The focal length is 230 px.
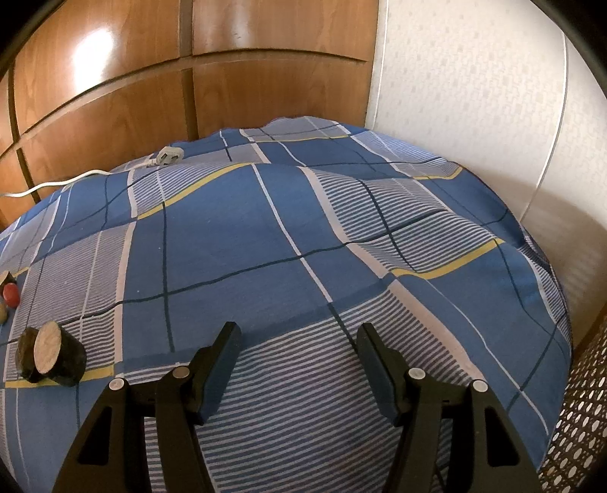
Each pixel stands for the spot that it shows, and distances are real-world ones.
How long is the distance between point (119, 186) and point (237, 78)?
0.287 metres

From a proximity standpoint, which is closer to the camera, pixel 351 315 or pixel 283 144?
pixel 351 315

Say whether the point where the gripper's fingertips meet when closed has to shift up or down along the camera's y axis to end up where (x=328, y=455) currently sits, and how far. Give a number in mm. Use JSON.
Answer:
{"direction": "down", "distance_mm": 50}

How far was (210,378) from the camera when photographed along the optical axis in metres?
0.074

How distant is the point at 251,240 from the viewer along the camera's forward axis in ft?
0.573

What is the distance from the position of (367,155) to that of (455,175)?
15.0cm

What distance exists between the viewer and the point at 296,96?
0.380 m

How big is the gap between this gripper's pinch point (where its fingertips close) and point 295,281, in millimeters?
33

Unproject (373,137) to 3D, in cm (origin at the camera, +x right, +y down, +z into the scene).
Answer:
(13.3, -22.6, 35.6)

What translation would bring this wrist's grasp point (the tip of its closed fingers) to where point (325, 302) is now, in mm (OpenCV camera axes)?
(15, -14, 10)

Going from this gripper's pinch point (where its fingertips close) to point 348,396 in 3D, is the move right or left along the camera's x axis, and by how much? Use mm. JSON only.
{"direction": "right", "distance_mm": 23}

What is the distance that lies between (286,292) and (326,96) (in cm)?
46.4

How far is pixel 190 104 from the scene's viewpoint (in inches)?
12.33

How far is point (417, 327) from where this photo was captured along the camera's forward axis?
112 millimetres

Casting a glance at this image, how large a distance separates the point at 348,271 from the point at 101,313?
0.180 meters

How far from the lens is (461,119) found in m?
0.271

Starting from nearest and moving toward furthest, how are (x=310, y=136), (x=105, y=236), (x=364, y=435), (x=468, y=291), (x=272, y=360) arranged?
(x=364, y=435) < (x=272, y=360) < (x=468, y=291) < (x=105, y=236) < (x=310, y=136)

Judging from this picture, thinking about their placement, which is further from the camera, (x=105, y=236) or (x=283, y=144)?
(x=283, y=144)

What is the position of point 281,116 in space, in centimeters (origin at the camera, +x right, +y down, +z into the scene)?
(-3.4, -30.2, 40.3)

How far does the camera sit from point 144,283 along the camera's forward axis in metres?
0.140

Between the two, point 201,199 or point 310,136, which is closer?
point 201,199

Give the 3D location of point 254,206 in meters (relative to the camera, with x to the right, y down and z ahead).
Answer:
(-0.037, -0.049, 0.191)

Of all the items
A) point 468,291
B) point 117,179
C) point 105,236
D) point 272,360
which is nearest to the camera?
point 272,360

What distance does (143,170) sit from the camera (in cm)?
20.9

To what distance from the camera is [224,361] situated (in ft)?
0.292

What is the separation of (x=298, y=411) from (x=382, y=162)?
0.326 metres

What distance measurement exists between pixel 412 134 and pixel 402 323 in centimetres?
43.8
